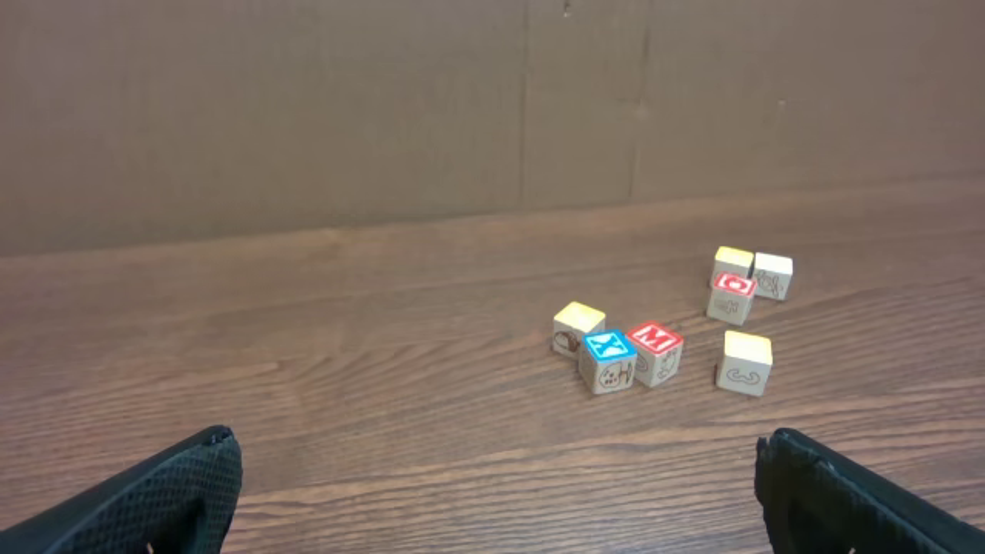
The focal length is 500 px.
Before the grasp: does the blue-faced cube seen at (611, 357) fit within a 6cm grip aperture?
Yep
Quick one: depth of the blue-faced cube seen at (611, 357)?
33.8cm
